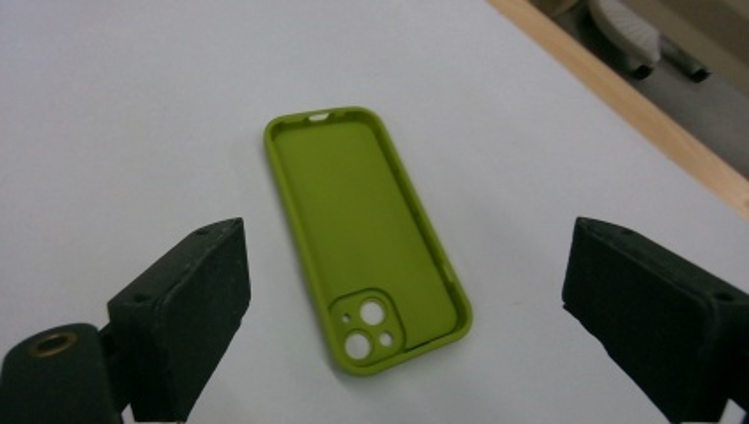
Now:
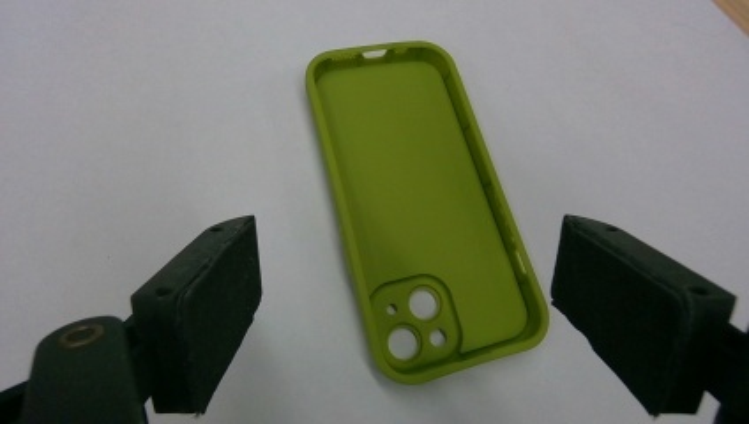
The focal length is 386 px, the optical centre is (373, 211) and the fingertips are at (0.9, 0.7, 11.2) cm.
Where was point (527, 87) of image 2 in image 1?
[442, 139]
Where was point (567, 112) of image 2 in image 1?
[476, 157]
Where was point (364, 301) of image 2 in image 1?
[324, 312]
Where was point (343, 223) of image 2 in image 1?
[302, 251]
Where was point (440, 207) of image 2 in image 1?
[380, 234]
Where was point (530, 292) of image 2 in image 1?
[457, 296]
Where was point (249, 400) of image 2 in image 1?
[223, 407]
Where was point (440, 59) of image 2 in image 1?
[372, 119]
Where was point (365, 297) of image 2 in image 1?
[324, 309]
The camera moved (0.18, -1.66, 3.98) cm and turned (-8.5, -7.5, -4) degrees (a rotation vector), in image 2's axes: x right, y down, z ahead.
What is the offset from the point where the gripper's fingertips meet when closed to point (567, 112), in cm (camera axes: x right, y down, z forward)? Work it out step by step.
Match in image 1: (476, 157)
Lens distortion: small, but the shift is too small to rely on once the turn is undone
Depth ~ 21.3 cm
Right of the camera = (x - centre x) * depth / focal length = (567 - 373) * 21.3 / 386 = 10.7 cm
Down from the camera = (y - centre y) * depth / focal length = (112 - 211) * 21.3 / 386 = -5.5 cm
Offset = (right, down, depth) - fingertips = (10.7, -5.5, 21.3) - (0.9, 0.7, 11.2) = (9.8, -6.2, 10.1) cm
Is that point where the fingertips would close? no
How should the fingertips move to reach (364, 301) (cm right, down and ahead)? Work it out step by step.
Match in image 1: (324, 312)
Lens distortion: small
With the camera's turn undone = (324, 312) rotated by (8.5, 7.5, 4) degrees = (371, 250)
Disparity in y = 250 - 301 = -51 px
Pixels from centre = 250 - 211 = 39 px
Depth = (focal length * move down - pixels from centre * move ahead) / disparity = (386 * (-1.66) - 39 * 3.98) / (-51) = (-640.76 - 155.22) / (-51) = -795.98 / (-51) = 15.6 cm
Right of the camera = (x - centre x) * depth / focal length = (364 - 373) * 15.6 / 386 = -0.4 cm
Down from the camera = (y - centre y) * depth / focal length = (301 - 211) * 15.6 / 386 = 3.6 cm
Offset = (right, down, depth) - fingertips = (-0.4, 3.6, 15.6) - (0.9, 0.7, 11.2) = (-1.3, 2.9, 4.4) cm
Is that point where the fingertips would close? no
